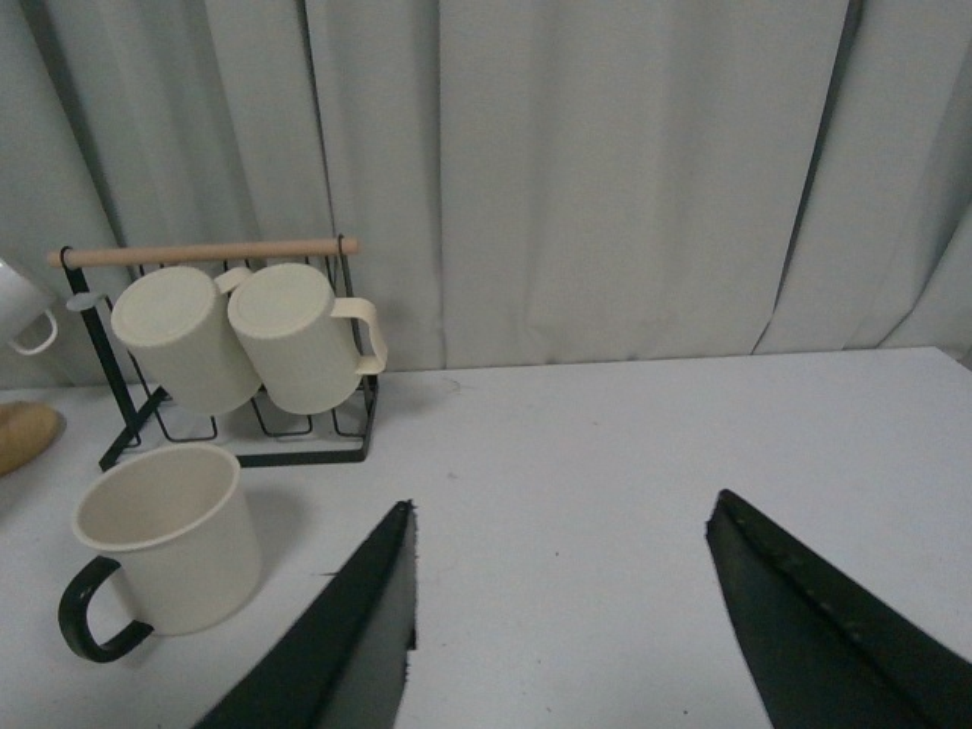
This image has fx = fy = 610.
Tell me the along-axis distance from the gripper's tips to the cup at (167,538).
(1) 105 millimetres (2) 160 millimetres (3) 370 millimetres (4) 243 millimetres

(2)

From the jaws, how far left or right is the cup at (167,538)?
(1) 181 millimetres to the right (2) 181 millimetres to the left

(2)

